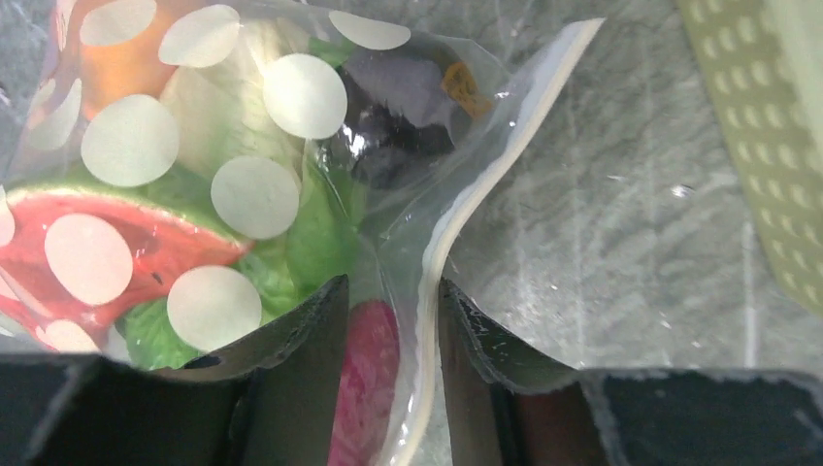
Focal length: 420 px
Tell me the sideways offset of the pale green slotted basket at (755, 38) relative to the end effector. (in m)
Right by 0.115 m.
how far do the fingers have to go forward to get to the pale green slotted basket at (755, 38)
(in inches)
About 2.0 in.
